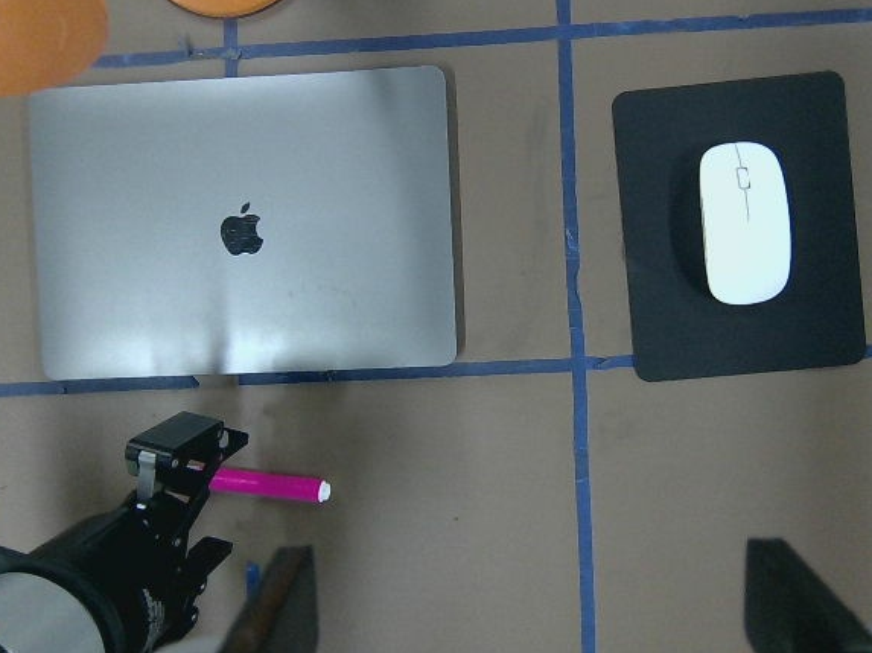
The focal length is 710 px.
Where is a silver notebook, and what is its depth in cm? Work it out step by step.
Position in the image: (235, 226)
Edges: (36, 234), (451, 215)
Size in the image = sqrt((451 - 36)**2 + (234 - 215)**2) = 415 px
Real size ~ 30.0 cm
Distance from the camera = focal length * real size / size in the image = 710 * 30.0 / 415 = 51.3 cm
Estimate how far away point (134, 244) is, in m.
0.505
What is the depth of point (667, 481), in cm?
50.3
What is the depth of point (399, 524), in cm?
51.0
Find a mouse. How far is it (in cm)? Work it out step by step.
Position in the image: (746, 219)
Edges: (740, 141), (751, 304)
Size in the image = sqrt((751 - 740)**2 + (304 - 141)**2) = 163 px
Real size ~ 11.1 cm
Distance from the camera = focal length * real size / size in the image = 710 * 11.1 / 163 = 48.3 cm
